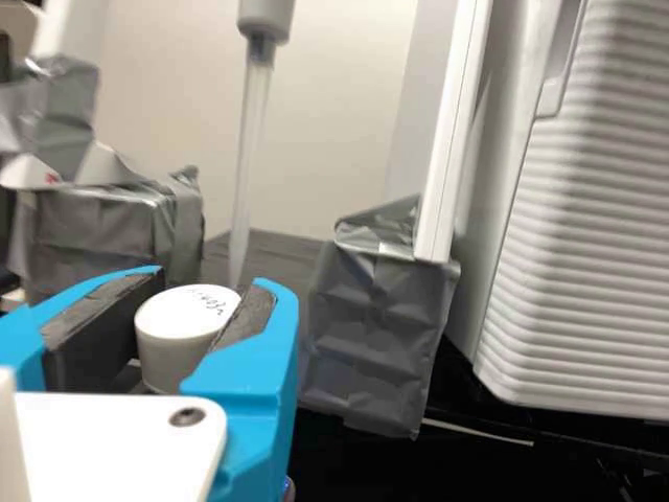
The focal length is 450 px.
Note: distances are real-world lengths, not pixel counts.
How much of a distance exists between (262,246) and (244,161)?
16.58 inches

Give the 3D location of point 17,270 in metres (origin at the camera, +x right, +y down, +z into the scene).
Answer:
(-0.228, 0.013, 0.332)

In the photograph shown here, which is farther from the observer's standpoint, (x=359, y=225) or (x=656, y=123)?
(x=359, y=225)

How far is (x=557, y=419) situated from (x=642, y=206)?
169mm

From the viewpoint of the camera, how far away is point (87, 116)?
1.099ft

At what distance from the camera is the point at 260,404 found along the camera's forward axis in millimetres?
71

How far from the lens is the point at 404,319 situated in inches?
11.00

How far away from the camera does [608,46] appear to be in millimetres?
225

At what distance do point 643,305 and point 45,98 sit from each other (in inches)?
15.10

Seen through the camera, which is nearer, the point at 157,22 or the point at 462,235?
the point at 462,235

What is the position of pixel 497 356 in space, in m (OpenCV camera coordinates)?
(0.095, 0.061, 0.269)

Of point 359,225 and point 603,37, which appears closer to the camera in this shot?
point 603,37

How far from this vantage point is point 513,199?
0.273m

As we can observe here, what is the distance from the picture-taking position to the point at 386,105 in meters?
0.734

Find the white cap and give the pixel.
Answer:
[190,319]

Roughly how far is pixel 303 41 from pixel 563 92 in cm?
58.9

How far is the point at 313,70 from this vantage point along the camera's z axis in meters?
0.748

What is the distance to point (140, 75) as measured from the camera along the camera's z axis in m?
0.795
